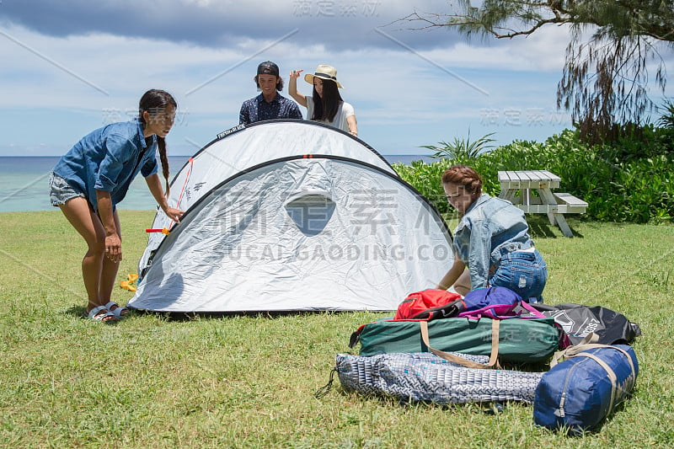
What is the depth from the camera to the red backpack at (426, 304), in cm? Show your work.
Opposite edges: (393, 319), (457, 294)
Real size across the line of sight ≈ 37.9 cm
Size in the image = √((457 - 393)² + (319 - 294)²) = 69 px
Focal length ≈ 590 px
Depth = focal length · real size / size in the image = 590 · 37.9 / 69 = 324.1 cm
